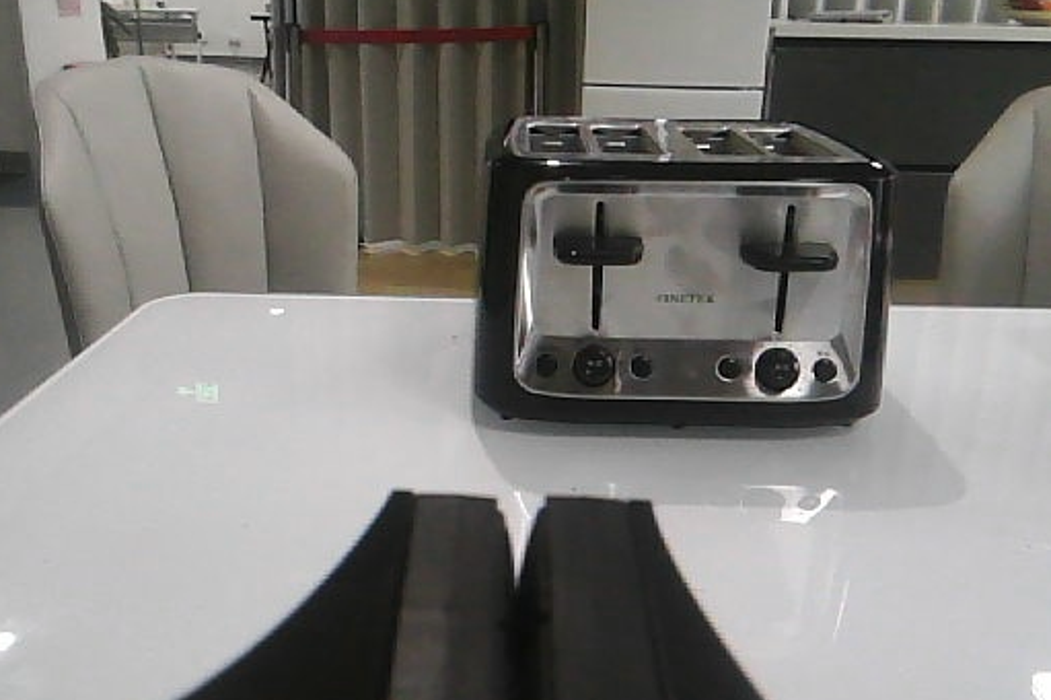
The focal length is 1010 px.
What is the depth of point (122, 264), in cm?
154.9
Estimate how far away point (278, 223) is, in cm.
167.7
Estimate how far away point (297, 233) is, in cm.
168.2
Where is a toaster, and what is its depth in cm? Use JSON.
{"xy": [681, 272], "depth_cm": 62.3}
